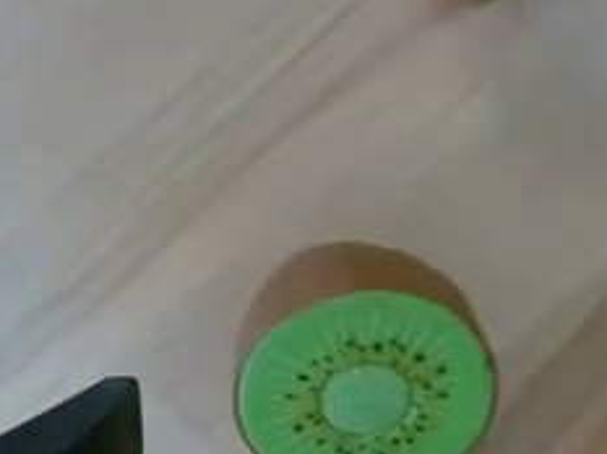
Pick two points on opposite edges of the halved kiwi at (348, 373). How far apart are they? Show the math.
Actual size ≈ 4.7 cm
Endpoints: (238, 373), (493, 373)
Size in pixels = 493 − 238 = 255 px
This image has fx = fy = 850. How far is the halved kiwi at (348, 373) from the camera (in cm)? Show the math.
Depth = focal length × actual size / size in pixels = 850 × 4.7 / 255 = 15.7 cm
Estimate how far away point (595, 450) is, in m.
0.200
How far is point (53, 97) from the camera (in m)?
0.174
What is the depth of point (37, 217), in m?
0.178
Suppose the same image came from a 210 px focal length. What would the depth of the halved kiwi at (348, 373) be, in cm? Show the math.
Depth = focal length × actual size / size in pixels = 210 × 4.7 / 255 = 3.9 cm
